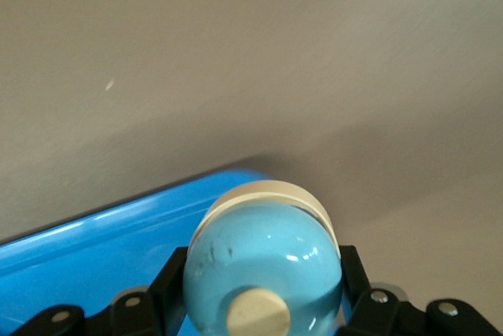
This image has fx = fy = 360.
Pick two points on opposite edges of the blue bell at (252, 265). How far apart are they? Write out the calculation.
Real size ≈ 5.5 cm
Edges: (184, 265), (341, 265)
Size in the image = 341 - 184 = 157 px
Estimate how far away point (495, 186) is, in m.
0.249
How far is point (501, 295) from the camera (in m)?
0.258
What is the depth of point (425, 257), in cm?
25.3
